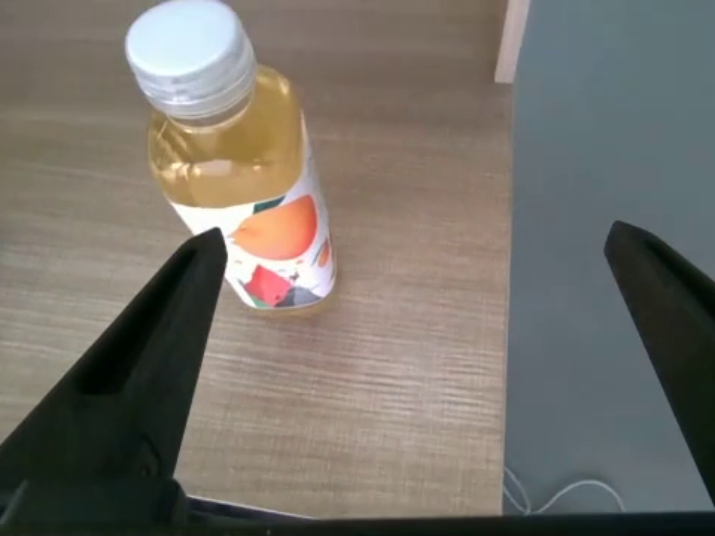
> Pick the farther one: the wooden counter located at (393, 372) or pixel (331, 200). Tell me briefly.
Pixel (331, 200), by depth.
> distance pixel (608, 471) and the wooden counter located at (393, 372)
Answer in centimetres. Tell me briefly.
Around 85.0 cm, point to point.
> Pick the nearer of pixel (636, 264) and pixel (608, 471). Tell me briefly.
Closer: pixel (636, 264)
> camera to pixel (477, 128) longer than camera to pixel (262, 51)?
nope
> Depth of pixel (2, 322) from the viewer, in centimetres? Tell me briefly.
About 32.6 cm.
> need distance pixel (477, 128) to pixel (116, 224)
Answer in centimetres. Tell me briefly.
Just about 27.6 cm.
